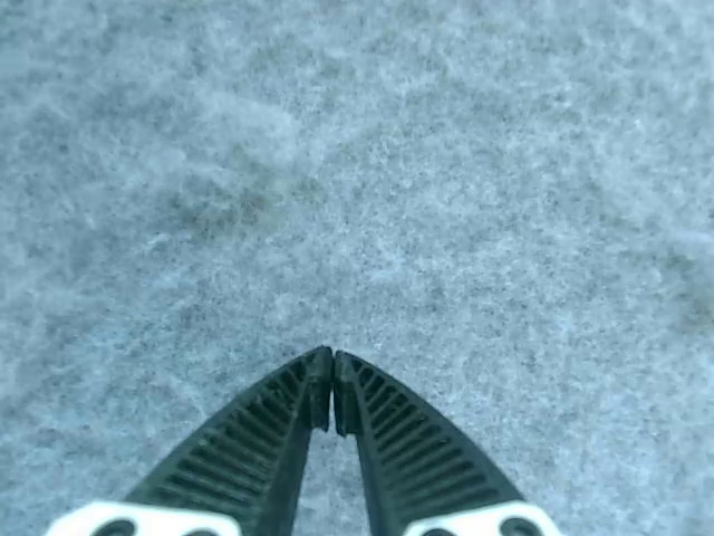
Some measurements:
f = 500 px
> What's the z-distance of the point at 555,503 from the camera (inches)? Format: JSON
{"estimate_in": 5.1}
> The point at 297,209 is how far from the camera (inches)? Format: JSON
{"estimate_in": 5.6}
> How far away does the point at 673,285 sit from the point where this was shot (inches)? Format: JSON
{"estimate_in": 5.4}
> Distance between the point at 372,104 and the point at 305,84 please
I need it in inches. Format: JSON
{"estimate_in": 0.8}
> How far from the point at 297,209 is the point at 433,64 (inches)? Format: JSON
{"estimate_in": 2.3}
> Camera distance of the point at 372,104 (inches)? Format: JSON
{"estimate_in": 5.8}
